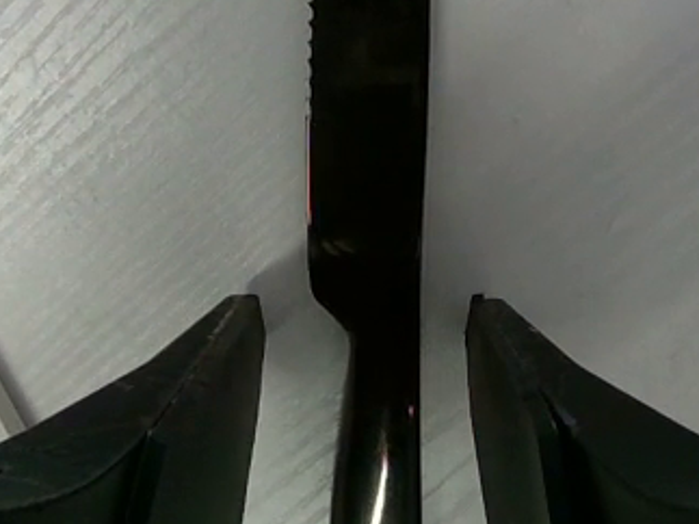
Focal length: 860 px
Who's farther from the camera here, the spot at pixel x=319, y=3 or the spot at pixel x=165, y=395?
spot at pixel x=319, y=3

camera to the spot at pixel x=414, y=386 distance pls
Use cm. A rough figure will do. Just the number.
15

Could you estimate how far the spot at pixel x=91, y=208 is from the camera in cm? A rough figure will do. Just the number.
15

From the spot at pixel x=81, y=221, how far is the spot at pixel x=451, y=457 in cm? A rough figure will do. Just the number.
8

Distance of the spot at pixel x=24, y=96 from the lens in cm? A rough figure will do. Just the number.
14

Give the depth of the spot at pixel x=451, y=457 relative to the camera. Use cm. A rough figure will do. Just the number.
16

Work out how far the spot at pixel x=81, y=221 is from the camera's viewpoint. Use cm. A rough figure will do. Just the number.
15

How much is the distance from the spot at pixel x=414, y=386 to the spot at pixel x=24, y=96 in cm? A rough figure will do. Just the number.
8

